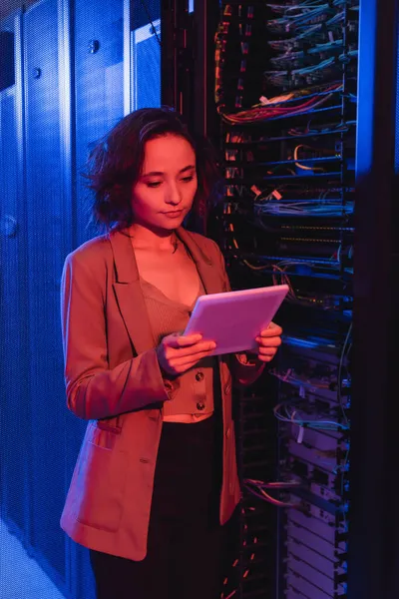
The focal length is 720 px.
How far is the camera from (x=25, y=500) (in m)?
2.40

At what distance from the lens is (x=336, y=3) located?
5.39 feet

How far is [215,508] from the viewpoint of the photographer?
1.62 meters

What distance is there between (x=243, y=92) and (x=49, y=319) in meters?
0.93

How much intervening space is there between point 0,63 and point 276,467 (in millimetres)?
1422

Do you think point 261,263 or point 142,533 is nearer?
point 142,533

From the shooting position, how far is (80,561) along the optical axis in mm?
2346

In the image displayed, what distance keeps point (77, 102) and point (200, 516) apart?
129 cm

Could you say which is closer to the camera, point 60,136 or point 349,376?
point 349,376

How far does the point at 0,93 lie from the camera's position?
218cm

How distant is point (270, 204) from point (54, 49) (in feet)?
2.86

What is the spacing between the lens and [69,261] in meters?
1.53

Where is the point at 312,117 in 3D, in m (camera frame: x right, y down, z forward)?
(0.28, -0.45, 1.80)

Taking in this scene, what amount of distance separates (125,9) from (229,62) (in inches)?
14.6

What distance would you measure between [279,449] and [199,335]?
722mm

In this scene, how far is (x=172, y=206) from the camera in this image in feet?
5.11

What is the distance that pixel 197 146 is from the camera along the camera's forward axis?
1.70m

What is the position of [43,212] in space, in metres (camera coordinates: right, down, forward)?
(-0.49, -0.28, 2.29)

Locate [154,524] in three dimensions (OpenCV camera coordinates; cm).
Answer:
(-10, 47, 152)

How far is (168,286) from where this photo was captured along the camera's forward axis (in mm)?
1613

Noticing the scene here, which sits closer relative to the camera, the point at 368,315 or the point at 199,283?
the point at 368,315

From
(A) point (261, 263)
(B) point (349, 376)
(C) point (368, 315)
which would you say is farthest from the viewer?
(A) point (261, 263)

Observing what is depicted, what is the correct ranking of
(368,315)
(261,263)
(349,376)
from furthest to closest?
(261,263) > (349,376) > (368,315)
